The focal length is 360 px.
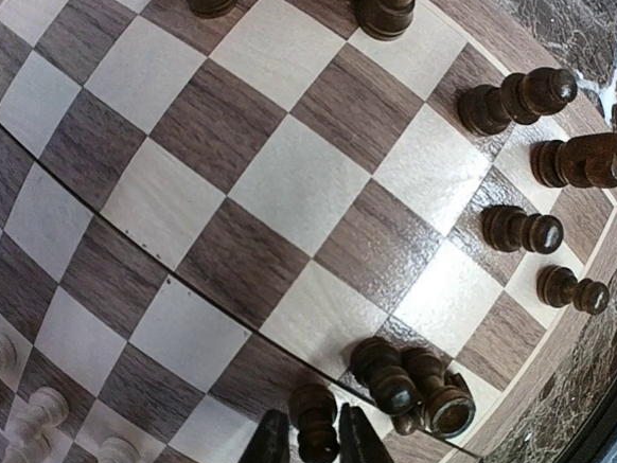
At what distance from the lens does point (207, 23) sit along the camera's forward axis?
9.7cm

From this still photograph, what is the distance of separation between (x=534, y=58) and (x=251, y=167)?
0.361 ft

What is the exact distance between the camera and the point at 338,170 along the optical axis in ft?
0.343

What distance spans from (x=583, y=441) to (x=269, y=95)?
26.0 cm

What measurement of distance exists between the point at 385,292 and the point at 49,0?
157mm

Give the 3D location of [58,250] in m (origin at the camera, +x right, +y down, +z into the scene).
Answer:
(-0.081, 0.006, 0.099)

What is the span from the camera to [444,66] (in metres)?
0.104

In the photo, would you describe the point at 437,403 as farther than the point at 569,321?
No

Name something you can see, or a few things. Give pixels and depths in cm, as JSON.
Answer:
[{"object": "dark pawn", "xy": [315, 404], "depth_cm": 9.3}]

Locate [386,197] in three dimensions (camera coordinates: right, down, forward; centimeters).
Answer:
(2.3, -1.0, 10.6)

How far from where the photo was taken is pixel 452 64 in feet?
0.342

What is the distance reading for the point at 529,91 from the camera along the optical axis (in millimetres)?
73

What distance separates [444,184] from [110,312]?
113 mm

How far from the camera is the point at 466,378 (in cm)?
11.5

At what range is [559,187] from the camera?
105 mm

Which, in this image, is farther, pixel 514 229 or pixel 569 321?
pixel 569 321

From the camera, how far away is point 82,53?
9.4 centimetres
